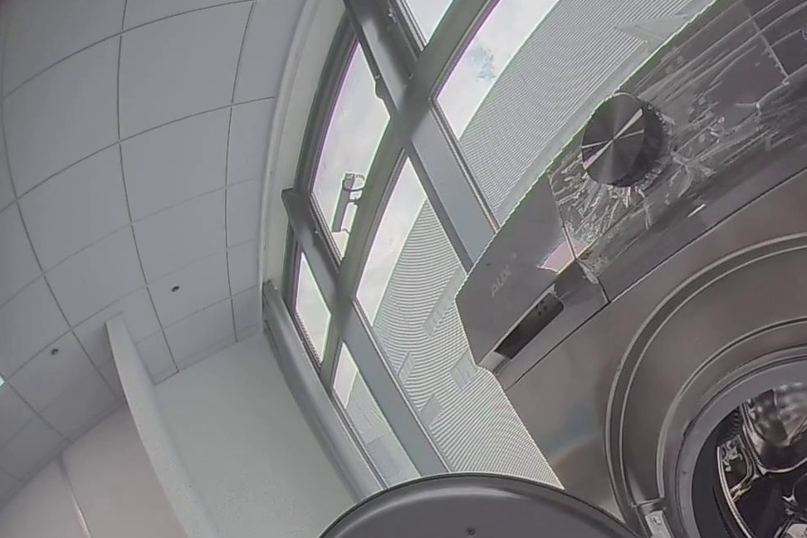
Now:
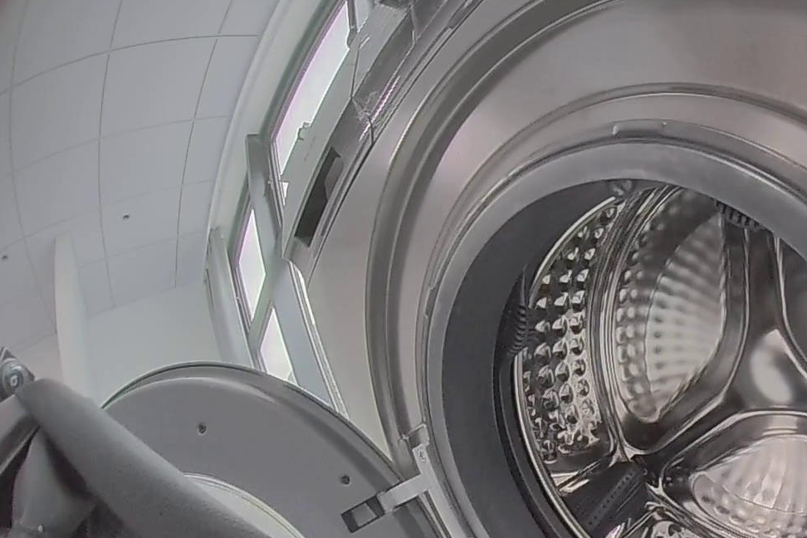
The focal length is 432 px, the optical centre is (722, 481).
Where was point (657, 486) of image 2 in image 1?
[790, 497]
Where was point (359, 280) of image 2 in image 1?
[588, 396]
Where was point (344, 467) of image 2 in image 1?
out of view
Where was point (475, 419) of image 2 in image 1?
[701, 492]
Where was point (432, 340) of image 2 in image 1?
[682, 450]
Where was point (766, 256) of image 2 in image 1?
out of view
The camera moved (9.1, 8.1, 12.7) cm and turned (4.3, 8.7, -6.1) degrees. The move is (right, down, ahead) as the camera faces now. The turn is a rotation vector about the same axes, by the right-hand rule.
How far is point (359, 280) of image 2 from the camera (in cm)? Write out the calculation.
Same point in image 1: (588, 396)
Lens distortion: too large to triangulate
Depth by eye ≈ 23.7 cm
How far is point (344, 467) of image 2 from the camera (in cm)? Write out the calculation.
Same point in image 1: out of view, so can't triangulate
Depth by eye ≈ 25.0 cm
